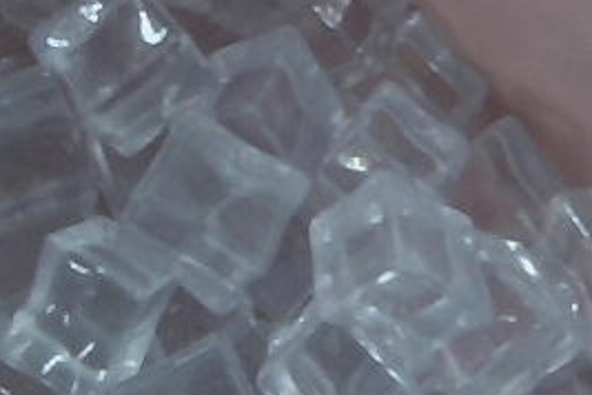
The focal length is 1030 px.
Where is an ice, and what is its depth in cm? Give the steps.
Location: (127, 63)
Edge pixels: (71, 101), (175, 22)
Size in the image = √((175 - 71)² + (101 - 22)²) = 131 px
Actual size ≈ 2.2 cm
Distance from the camera = focal length × actual size / size in the image = 1030 × 2.2 / 131 = 17.3 cm
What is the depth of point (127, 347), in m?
0.18
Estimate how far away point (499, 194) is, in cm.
19.8
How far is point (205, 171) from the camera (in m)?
0.17
